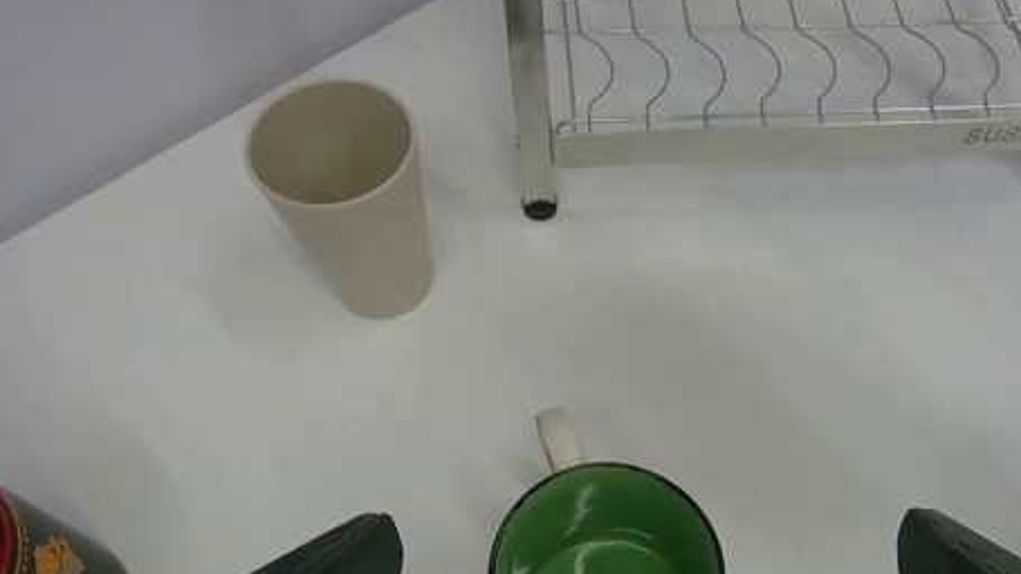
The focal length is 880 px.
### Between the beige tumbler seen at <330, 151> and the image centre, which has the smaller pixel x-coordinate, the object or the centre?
the object

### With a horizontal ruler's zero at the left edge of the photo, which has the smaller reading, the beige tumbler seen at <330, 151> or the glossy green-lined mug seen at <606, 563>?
the beige tumbler

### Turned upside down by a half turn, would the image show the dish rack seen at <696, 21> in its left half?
yes

